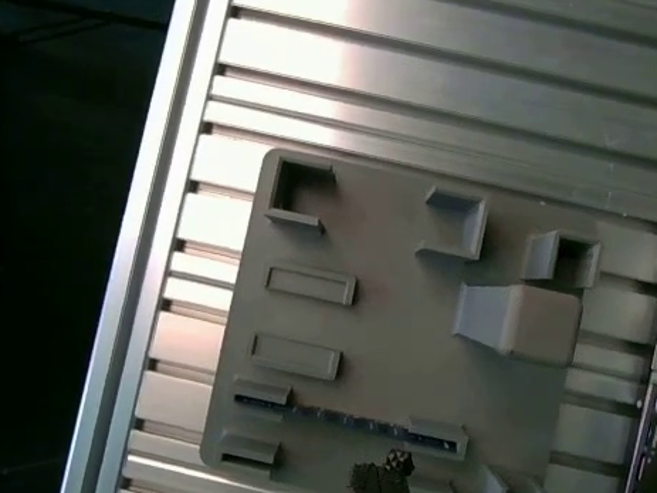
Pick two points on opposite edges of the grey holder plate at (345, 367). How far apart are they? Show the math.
Physical size ≈ 21.6 cm
Edge pixels: (232, 306), (563, 379)
Size in pixels = √((563 - 232)² + (379 - 306)²) = 339 px
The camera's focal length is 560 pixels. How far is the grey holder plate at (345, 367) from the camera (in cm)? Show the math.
Distance = focal length · physical size / size in pixels = 560 · 21.6 / 339 = 35.7 cm
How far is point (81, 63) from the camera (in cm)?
117.3
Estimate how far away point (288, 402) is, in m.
0.347
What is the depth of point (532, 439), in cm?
35.6
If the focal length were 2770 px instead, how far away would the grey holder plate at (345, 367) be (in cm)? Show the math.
Distance = focal length · physical size / size in pixels = 2770 · 21.6 / 339 = 176.5 cm
